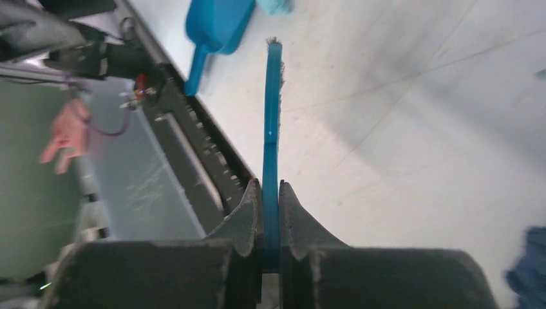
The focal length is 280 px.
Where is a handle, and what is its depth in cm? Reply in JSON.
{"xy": [199, 54], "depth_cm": 40.4}
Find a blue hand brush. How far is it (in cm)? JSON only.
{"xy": [275, 67], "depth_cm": 17.9}
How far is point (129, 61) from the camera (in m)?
0.519
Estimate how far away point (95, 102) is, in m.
0.772
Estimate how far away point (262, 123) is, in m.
0.353
